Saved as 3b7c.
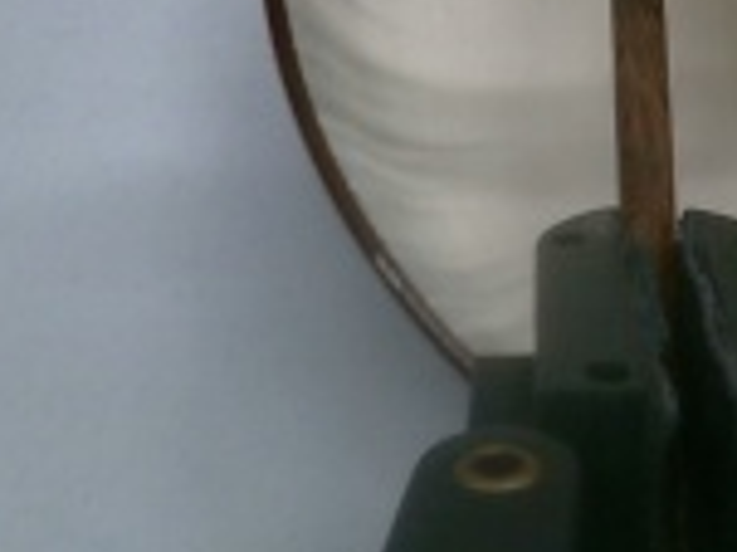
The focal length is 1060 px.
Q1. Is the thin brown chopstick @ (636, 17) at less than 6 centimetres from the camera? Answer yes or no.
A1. no

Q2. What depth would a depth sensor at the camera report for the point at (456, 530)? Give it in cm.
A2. It's 6.5 centimetres away.

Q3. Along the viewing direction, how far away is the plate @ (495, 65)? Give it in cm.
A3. The plate @ (495, 65) sits about 14.5 centimetres away.

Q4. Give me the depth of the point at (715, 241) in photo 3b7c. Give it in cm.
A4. 9.4 centimetres, roughly.

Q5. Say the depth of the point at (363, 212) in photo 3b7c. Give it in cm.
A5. Maybe 11.4 centimetres.

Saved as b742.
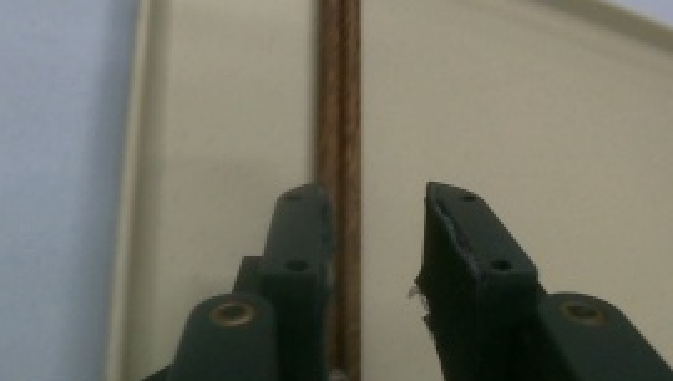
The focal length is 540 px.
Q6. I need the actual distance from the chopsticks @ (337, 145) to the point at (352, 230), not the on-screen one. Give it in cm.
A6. I get 2.5 centimetres.

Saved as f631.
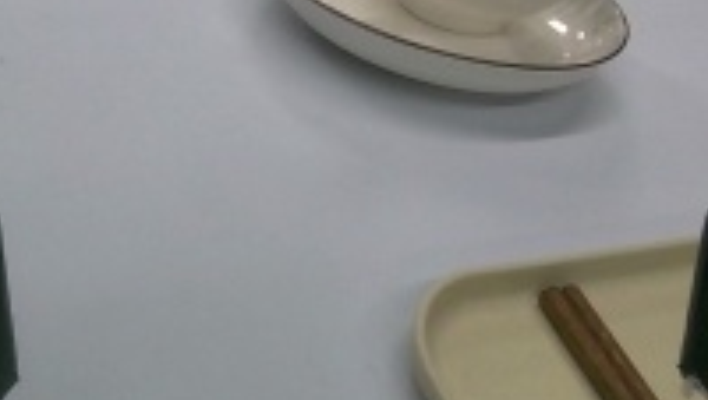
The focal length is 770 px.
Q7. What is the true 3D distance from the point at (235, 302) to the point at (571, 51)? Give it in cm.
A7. Estimated: 23.4 centimetres.

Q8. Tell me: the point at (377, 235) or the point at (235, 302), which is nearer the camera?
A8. The point at (235, 302) is closest.

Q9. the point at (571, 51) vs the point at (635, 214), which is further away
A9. Farther: the point at (571, 51)

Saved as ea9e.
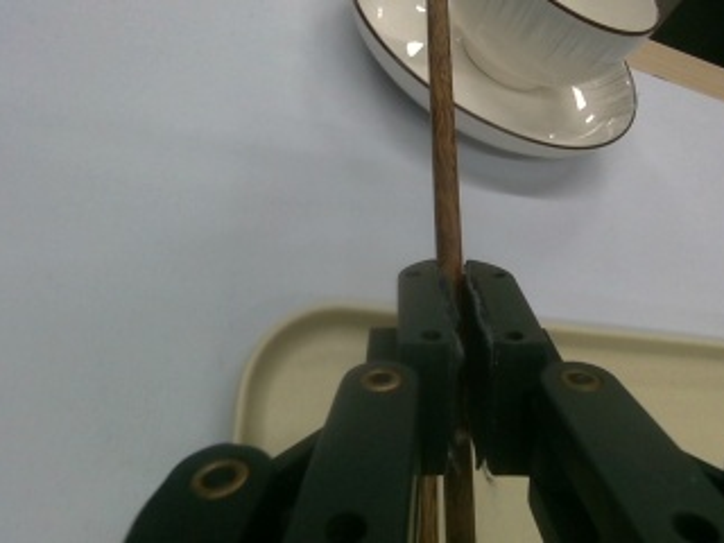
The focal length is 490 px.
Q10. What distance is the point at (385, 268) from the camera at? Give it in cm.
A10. Estimated at 19.8 centimetres.

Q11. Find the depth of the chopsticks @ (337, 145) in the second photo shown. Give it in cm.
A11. Roughly 15.2 centimetres.

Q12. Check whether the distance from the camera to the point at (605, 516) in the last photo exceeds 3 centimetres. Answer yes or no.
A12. yes

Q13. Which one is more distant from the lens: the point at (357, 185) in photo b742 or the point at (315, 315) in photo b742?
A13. Farther: the point at (357, 185) in photo b742

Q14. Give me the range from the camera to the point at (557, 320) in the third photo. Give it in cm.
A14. Somewhere near 23.9 centimetres.

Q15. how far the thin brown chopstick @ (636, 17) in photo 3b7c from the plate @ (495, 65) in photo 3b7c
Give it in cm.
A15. Around 3.2 centimetres.

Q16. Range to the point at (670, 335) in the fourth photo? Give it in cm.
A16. Estimated at 21.4 centimetres.

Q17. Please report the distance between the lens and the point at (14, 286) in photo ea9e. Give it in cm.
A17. I'd say 15.4 centimetres.

